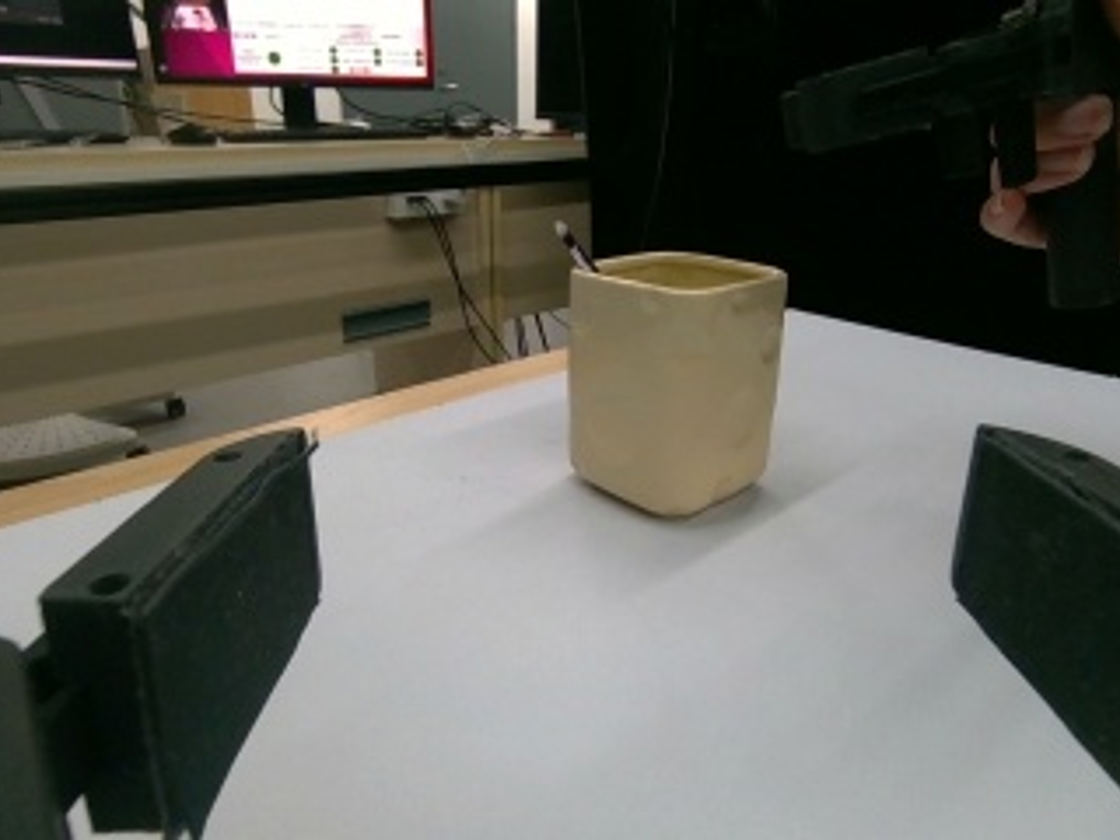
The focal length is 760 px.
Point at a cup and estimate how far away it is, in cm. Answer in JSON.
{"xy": [673, 313], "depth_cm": 31.3}
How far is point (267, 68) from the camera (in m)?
1.62
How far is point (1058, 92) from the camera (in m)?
0.23
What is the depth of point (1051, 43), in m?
0.23
